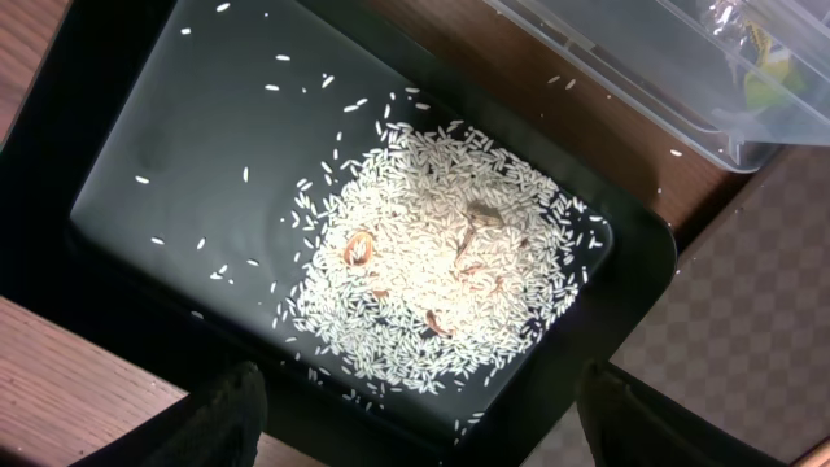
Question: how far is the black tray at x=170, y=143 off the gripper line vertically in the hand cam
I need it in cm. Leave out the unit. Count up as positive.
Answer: 2.2

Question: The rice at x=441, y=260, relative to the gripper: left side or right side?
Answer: right

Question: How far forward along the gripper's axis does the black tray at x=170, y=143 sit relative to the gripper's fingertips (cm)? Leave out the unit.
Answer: 13.4

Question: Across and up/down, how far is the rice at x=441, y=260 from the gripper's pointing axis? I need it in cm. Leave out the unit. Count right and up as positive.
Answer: [1.3, -3.7]

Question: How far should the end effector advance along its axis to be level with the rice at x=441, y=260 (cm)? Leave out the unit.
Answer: 12.2

